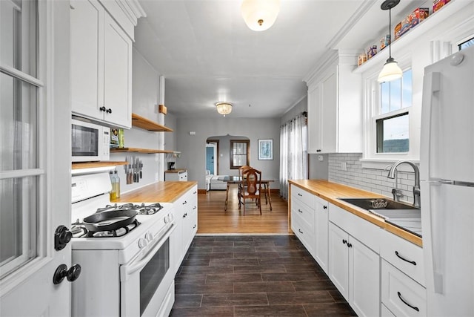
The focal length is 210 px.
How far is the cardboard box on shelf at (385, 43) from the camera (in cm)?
203.0
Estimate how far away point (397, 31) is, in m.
1.829
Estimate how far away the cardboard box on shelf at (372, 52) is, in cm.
224.7
